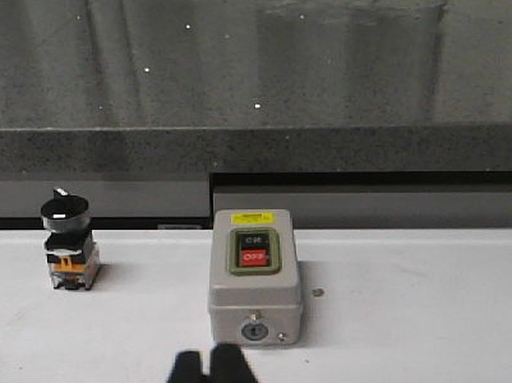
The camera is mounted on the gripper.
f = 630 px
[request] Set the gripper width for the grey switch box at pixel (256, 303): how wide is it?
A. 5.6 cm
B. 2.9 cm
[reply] A. 5.6 cm
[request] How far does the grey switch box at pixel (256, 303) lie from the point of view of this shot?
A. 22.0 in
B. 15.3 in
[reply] B. 15.3 in
